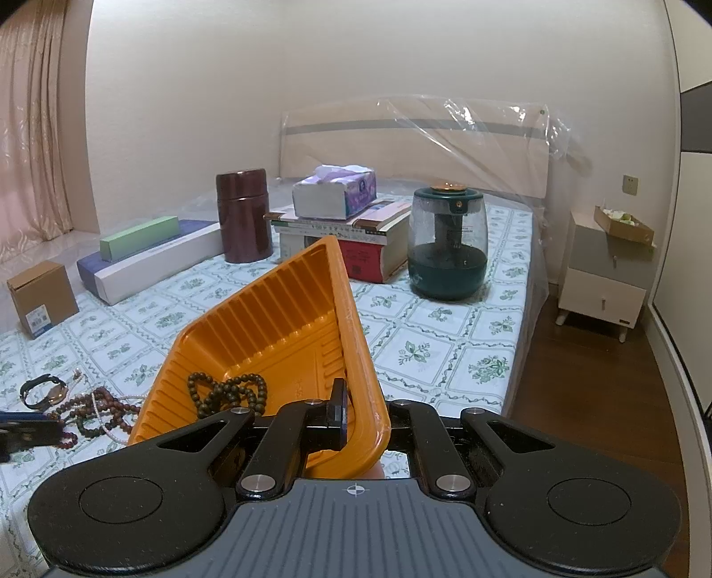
Looking at this photo, what's the depth of the spot at pixel <249, 567> in m? Tell me briefly.
Looks like 0.035 m.

How far off is the spot at pixel <516, 359> from whoever took this picture in m? Tell me briefly.
That's 0.359 m.

Now determine: the spot at pixel <161, 259> or the spot at pixel <539, 144>, which is farther from the camera? Tell me briefly.
I'd go with the spot at pixel <539, 144>.

Along the viewing direction, how far away is the spot at pixel <531, 196> in m? Tell me briefly.
The spot at pixel <531, 196> sits about 1.308 m away.

depth from camera for the spot at pixel <404, 169>
Measure in m. Tell me briefly.
I'd estimate 1.567 m.

What's the distance to the spot at pixel <224, 252> from the camera position in m? Tell me briefly.
The camera is 0.657 m from the spot at pixel <224, 252>.

